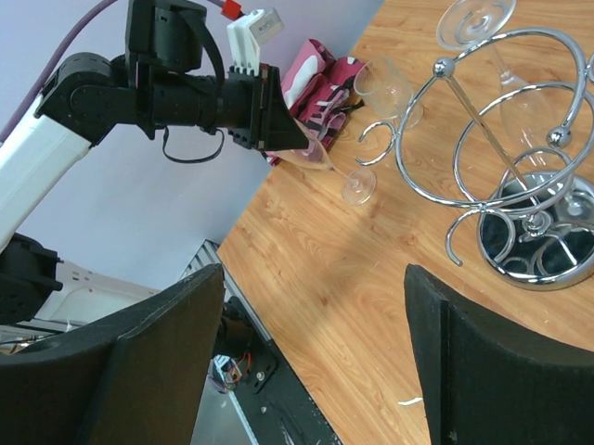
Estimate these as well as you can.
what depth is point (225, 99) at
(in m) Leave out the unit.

0.444

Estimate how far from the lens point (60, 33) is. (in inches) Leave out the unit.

26.1

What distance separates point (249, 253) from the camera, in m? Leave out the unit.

0.835

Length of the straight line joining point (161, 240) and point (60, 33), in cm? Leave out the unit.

43.2

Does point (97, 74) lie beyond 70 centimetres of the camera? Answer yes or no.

no

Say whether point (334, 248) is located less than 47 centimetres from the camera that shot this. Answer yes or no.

no

